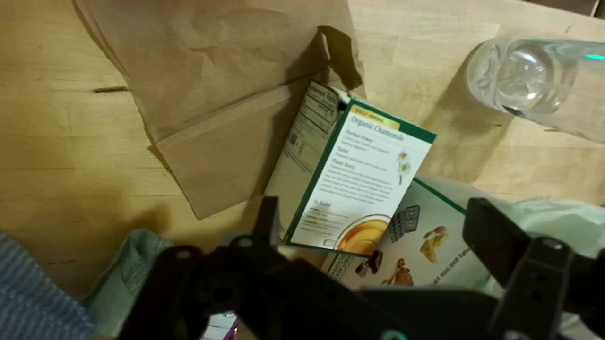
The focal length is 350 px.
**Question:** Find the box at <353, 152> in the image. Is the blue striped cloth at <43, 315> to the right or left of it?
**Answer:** Left.

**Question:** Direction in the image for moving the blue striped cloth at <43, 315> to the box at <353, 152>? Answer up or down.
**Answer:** Up.

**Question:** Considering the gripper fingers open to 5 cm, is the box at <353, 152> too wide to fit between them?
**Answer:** Yes.

